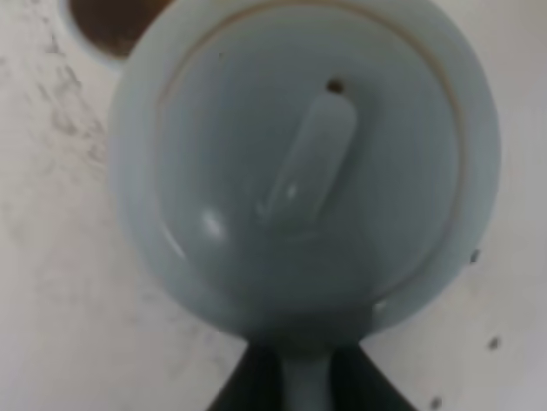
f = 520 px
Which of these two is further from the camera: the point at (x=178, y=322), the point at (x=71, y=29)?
The point at (x=178, y=322)
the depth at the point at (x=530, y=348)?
41.3 cm
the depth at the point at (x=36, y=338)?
25.1 cm
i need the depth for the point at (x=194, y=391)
29.1 cm
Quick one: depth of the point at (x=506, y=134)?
37.7 cm
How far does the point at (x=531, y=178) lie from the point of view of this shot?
39.4 cm
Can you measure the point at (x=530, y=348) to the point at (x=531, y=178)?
13.3 cm
